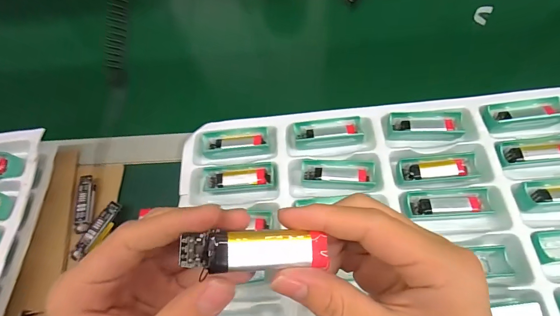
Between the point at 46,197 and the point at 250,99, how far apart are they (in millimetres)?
812

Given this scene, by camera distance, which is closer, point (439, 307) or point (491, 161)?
point (439, 307)

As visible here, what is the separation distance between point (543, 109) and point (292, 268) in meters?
0.385

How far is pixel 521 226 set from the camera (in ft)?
1.048

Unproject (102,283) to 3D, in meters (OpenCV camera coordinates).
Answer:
(-0.080, 0.056, 0.151)

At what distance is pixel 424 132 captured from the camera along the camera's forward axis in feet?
1.257

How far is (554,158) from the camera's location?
0.354m

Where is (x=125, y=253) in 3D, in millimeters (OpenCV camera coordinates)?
(-70, 43, 151)

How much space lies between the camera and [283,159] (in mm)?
379

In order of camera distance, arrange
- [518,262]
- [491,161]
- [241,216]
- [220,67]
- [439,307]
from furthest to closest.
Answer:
[220,67] → [491,161] → [518,262] → [241,216] → [439,307]

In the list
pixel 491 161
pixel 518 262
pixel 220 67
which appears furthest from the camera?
pixel 220 67

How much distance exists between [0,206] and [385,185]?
1.342 ft

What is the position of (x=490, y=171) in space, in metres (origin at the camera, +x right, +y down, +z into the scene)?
(0.220, 0.014, 0.349)

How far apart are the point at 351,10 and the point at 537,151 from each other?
881mm

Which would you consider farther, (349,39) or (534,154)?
(349,39)

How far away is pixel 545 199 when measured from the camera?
1.090 feet

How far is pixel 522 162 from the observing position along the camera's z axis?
352 millimetres

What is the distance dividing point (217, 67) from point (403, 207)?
860 mm

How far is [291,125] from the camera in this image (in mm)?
401

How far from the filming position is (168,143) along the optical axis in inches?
19.83

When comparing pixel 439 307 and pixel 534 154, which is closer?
pixel 439 307

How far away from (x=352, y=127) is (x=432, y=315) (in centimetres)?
27.1

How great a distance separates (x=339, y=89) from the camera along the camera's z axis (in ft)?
3.940
